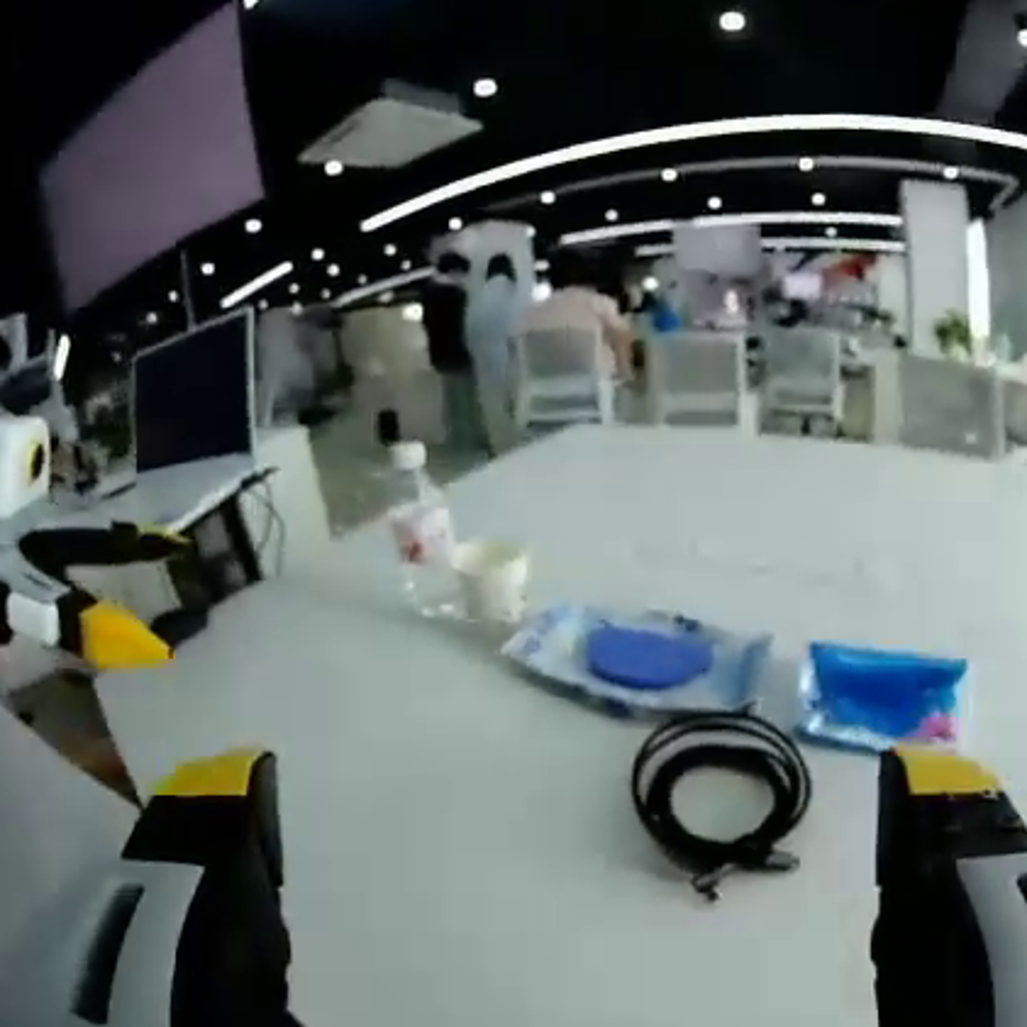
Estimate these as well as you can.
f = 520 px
<question>How wide does the hand have to open to take the cup?</question>
<answer>5.7 centimetres</answer>
<question>Which one is more distant from the lens: the thin white strip located at [764, 125] or the monitor located at [193, 401]?</question>
<answer>The thin white strip</answer>
<question>Say which is more distant from the camera: the cup or the blue packet located at [867, 698].</question>
<answer>The cup</answer>
